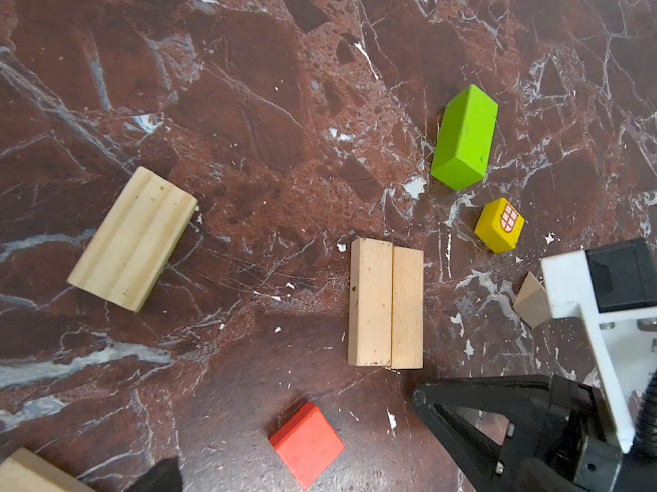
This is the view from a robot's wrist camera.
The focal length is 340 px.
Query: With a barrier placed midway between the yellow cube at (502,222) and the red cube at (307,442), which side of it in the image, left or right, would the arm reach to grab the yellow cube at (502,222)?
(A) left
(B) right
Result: B
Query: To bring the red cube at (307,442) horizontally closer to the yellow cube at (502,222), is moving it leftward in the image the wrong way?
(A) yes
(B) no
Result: A
